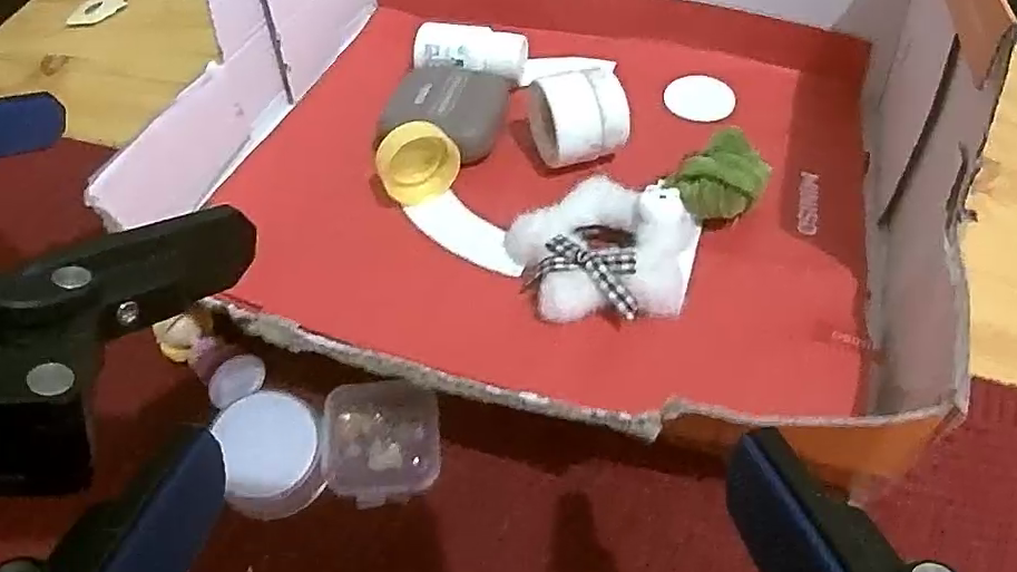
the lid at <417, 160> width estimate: 3.2 cm.
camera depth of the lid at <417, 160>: 25.9 cm.
